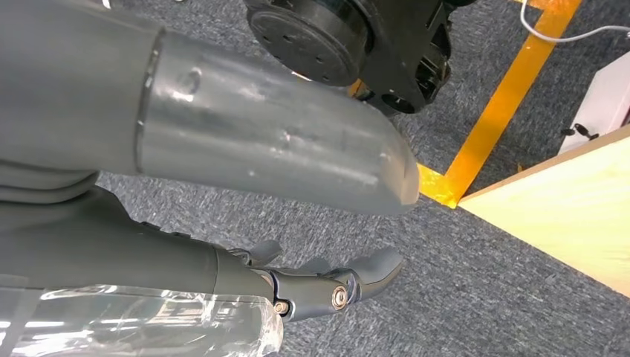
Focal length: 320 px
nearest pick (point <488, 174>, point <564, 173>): point <564, 173>
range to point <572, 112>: 75.2 centimetres
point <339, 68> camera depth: 28.7 centimetres
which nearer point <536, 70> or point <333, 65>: point <333, 65>
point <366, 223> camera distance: 79.7 centimetres
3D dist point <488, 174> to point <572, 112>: 24.5 centimetres
